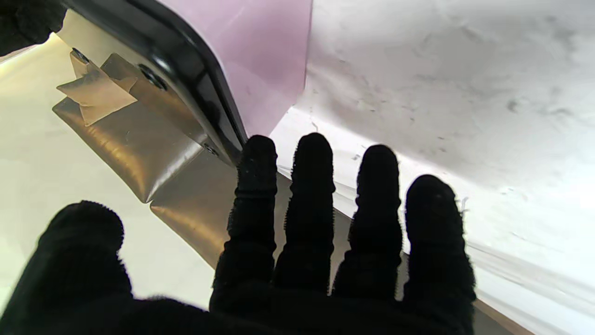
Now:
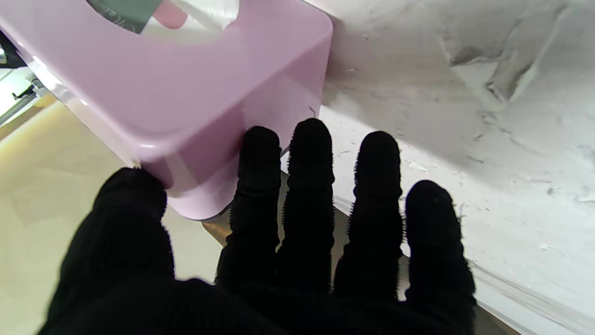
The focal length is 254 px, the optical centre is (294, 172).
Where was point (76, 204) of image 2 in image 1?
[3, 192]
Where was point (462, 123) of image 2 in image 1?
[407, 19]
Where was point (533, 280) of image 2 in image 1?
[492, 236]
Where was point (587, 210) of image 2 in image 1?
[554, 124]
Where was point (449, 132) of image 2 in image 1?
[394, 40]
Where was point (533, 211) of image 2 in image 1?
[492, 141]
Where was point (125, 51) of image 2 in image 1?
out of view
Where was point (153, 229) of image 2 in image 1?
on the gripper
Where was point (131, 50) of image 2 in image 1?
out of view
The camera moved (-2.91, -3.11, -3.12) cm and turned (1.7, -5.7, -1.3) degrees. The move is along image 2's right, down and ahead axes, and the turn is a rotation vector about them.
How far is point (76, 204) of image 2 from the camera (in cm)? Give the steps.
Same point in image 1: (3, 192)
Lens distortion: too large to triangulate
Estimated depth ≈ 60.2 cm
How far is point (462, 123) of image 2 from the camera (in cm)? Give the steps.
Same point in image 1: (407, 19)
Lens distortion: small
Without the rotation = (407, 19) rotated by (-1.7, 5.7, 1.3) degrees = (440, 25)
Shift in y = 25 - 123 = -98 px
Pixels from centre = 25 - 172 = -147 px
Depth = (focal length × move down - pixels from centre × move ahead) / shift = (254 × (-3.11) - (-147) × (-3.12)) / (-98) = (-789.94 - 458.64) / (-98) = -1248.58 / (-98) = 12.7 cm
